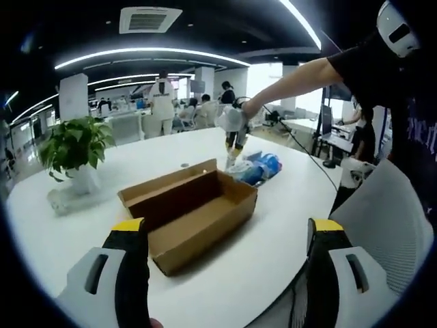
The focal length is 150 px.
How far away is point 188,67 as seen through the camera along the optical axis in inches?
232.40

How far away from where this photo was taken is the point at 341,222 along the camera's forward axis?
26.9cm

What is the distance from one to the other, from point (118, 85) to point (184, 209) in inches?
279.41

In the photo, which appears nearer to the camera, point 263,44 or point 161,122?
point 161,122

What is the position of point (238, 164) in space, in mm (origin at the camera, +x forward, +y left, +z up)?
(547, -50, -19)

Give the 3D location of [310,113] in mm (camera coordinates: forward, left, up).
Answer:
(3998, -2788, 1492)

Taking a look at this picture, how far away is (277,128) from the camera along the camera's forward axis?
4570 millimetres

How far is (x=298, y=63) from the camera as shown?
402.0 centimetres

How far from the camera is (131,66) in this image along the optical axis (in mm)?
4019

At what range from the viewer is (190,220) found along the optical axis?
356mm

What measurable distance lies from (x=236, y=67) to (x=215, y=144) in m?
6.59

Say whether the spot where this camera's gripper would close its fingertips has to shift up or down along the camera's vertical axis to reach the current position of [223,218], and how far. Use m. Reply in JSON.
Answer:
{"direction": "down", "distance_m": 0.069}

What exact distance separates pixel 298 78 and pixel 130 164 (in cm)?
77.9

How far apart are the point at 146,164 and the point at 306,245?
0.72 metres

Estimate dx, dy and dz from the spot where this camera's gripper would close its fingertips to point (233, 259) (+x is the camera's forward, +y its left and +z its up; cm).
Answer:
(13.6, -2.1, -16.8)

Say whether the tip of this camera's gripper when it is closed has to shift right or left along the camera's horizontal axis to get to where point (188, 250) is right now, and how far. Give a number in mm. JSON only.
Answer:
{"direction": "left", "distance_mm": 64}

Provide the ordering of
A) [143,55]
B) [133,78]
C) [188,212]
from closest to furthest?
[188,212]
[143,55]
[133,78]

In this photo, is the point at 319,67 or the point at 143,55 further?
the point at 143,55

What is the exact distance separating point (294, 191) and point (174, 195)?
0.42 meters

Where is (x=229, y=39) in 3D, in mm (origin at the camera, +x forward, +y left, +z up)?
(3518, -144, 3826)

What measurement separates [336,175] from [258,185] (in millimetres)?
471

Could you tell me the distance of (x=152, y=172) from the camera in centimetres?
57.5

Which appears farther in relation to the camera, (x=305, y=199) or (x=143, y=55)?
(x=143, y=55)

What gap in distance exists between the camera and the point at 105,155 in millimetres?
705

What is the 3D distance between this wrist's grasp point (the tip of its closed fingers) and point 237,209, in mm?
194

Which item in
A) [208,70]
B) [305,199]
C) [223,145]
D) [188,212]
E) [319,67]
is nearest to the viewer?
[319,67]

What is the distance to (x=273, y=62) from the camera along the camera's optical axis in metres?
4.62
